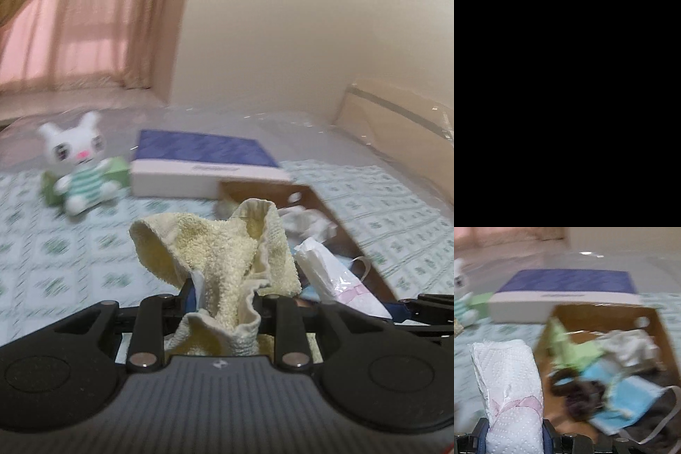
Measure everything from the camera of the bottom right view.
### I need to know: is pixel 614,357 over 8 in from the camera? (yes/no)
Yes

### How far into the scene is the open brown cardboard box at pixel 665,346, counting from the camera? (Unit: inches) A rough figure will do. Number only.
15

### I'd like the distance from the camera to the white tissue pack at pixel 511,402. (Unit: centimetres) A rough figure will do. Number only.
14

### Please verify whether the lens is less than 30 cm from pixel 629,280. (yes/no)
No

